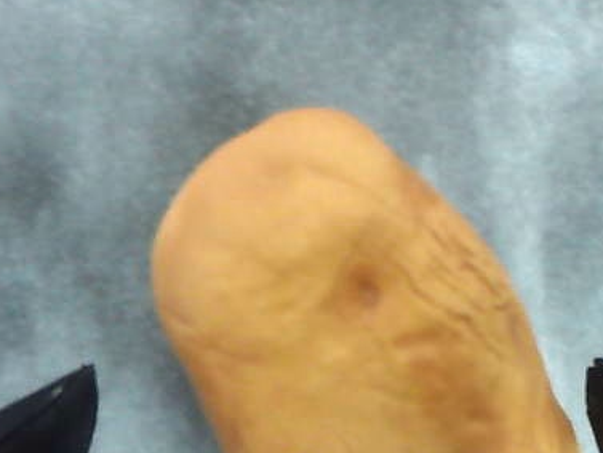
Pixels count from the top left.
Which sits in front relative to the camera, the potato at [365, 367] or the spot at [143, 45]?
The potato at [365, 367], by the look of it.
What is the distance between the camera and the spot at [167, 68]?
16.4 centimetres, roughly.
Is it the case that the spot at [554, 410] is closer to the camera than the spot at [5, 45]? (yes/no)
yes
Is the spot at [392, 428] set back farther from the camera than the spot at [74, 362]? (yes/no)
no
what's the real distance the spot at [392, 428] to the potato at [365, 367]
Around 1.0 centimetres, point to point.
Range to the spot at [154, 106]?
The spot at [154, 106] sits about 16.3 centimetres away.
